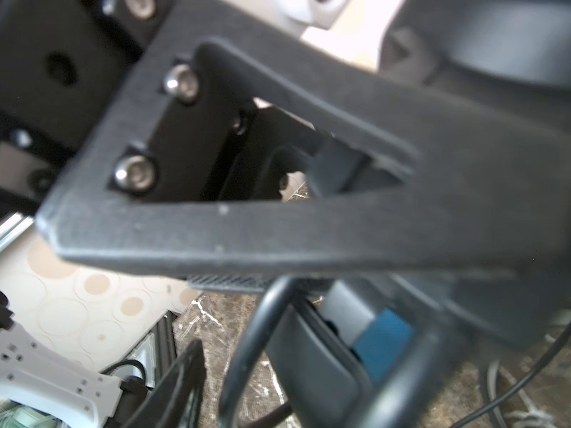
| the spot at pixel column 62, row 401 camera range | 307 millimeters |
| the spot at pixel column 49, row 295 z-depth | 543 millimeters |
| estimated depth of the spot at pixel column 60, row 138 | 48 millimeters |
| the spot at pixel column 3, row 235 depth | 458 millimeters |
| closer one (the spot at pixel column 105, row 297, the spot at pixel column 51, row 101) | the spot at pixel column 51, row 101 |
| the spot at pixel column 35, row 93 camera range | 44 millimeters |
